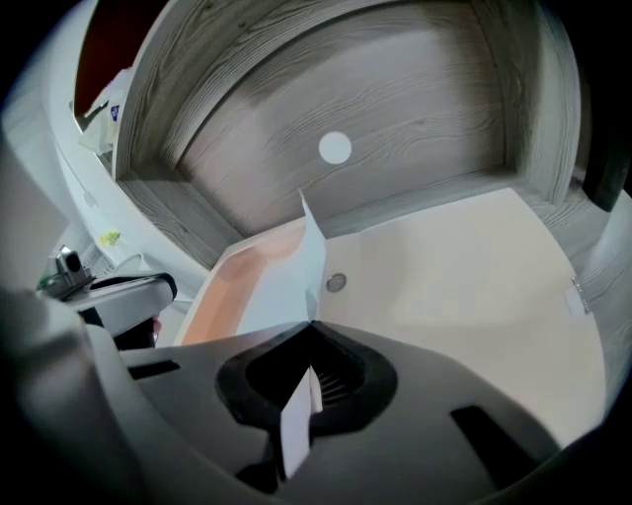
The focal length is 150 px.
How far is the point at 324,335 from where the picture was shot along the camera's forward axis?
0.09m

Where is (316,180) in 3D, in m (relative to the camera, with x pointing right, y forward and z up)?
(0.003, 0.243, 0.119)

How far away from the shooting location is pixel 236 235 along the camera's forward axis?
1.192ft

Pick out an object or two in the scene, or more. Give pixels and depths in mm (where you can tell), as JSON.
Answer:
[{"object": "sheet", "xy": [297, 277]}, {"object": "small round fitting", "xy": [336, 283], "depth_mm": 186}, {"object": "shallow pink tray", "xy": [229, 287], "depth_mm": 268}, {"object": "round white plug", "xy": [335, 149], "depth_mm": 201}]

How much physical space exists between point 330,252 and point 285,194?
5.64 inches

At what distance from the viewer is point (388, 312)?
0.13m

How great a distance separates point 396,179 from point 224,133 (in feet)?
0.98

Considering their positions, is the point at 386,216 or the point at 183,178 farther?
the point at 183,178

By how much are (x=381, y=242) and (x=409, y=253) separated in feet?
0.13

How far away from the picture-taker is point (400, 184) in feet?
0.72

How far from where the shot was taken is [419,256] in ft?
0.48

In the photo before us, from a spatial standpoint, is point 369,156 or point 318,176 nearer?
point 369,156

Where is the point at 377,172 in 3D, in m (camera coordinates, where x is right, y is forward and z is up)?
(0.101, 0.214, 0.124)

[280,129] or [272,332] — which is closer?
[272,332]

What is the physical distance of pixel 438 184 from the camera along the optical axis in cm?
19.5

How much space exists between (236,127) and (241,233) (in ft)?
0.83

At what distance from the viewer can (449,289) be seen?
110 millimetres

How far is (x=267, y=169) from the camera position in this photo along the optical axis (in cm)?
23.8
